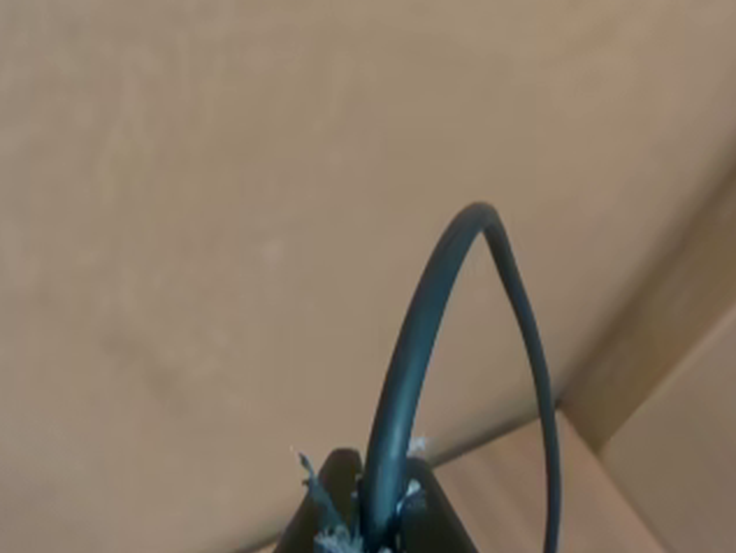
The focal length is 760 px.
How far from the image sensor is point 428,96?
12.36 inches

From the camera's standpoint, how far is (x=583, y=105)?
1.251ft

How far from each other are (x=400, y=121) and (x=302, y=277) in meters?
0.096

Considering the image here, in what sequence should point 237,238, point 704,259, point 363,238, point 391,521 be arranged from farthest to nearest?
point 704,259
point 363,238
point 237,238
point 391,521

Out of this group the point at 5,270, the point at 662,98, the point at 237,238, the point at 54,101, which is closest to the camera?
the point at 54,101

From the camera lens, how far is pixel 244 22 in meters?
0.239

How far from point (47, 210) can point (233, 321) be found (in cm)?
12.6

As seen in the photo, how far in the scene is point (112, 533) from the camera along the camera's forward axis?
477 millimetres

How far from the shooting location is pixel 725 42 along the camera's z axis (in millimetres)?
408

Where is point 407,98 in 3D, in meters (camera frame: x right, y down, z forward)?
(0.016, -0.074, 0.308)

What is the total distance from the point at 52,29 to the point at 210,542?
440 mm

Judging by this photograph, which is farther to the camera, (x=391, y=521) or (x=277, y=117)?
(x=277, y=117)

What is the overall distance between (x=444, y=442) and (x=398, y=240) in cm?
33.8

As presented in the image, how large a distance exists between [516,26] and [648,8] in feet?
0.277

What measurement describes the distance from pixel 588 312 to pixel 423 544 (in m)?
0.577

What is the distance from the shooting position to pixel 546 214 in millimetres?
455

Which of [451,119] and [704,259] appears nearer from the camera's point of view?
[451,119]

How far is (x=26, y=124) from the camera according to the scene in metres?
0.228

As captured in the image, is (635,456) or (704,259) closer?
(704,259)

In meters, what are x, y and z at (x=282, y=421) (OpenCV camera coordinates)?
(-0.053, 0.090, 0.481)

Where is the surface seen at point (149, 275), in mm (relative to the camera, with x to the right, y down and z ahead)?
(-89, -1, 311)

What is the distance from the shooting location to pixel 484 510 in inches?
26.24

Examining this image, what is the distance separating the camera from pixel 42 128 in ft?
0.763
